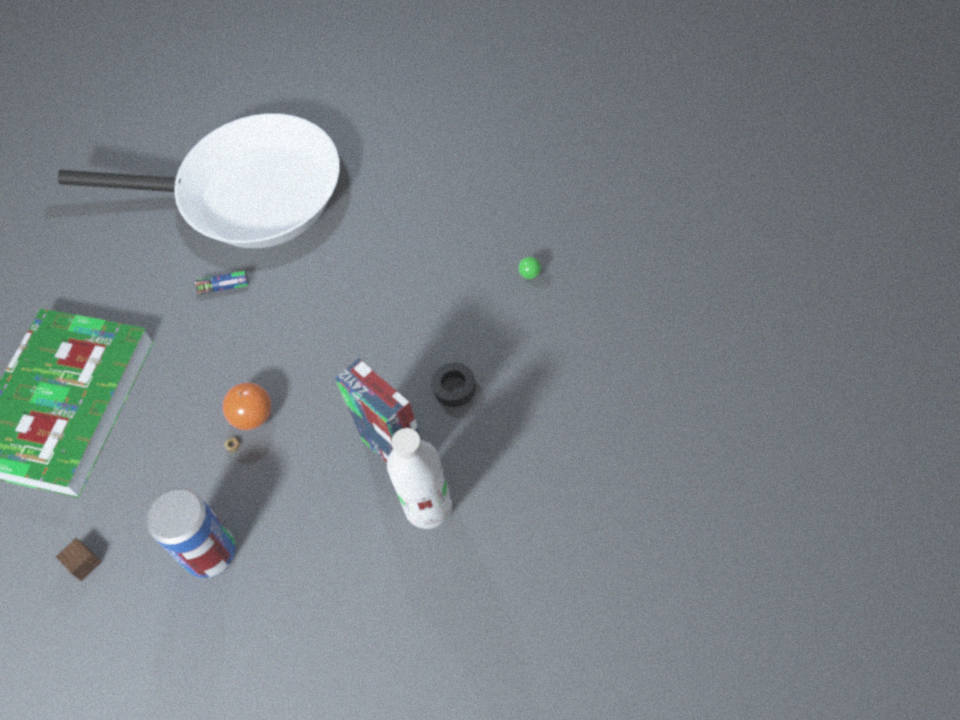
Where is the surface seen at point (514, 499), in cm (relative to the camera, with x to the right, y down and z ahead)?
(4.1, 16.8, 124.3)

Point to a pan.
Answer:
(244, 180)

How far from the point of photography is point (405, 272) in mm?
1430

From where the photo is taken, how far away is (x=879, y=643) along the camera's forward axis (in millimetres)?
1118

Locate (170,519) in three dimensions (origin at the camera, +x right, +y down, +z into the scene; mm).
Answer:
(-340, 175, 1137)

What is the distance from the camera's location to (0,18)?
1.787 meters

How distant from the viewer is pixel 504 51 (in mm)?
1631

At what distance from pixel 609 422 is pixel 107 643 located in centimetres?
64.9

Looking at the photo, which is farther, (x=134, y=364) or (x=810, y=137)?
(x=810, y=137)

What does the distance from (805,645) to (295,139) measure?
0.997 metres

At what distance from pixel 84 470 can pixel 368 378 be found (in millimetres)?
417

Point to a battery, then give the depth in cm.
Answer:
[222,282], 142.7 cm

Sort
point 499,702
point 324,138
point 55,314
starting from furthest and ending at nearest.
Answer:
point 324,138 → point 55,314 → point 499,702

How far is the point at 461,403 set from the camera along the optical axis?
1.309 metres

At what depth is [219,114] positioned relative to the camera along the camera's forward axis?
5.312ft

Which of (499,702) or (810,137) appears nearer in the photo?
(499,702)

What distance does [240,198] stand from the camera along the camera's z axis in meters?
1.521

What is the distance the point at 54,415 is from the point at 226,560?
1.033 ft

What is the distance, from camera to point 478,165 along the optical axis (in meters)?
1.516
